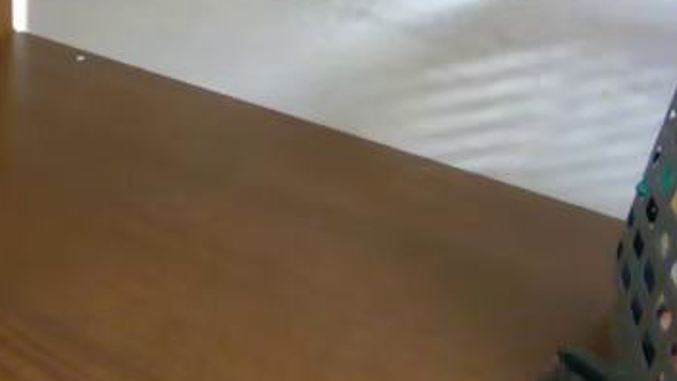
* **the surface at 118,2 depth (from camera):** 663 mm.
* **the surface at 20,376 depth (from camera):** 292 mm.
* **the surface at 608,72 depth (from camera):** 572 mm.
* **the surface at 347,141 depth (from camera):** 637 mm.
* **the surface at 493,89 depth (from camera):** 602 mm.
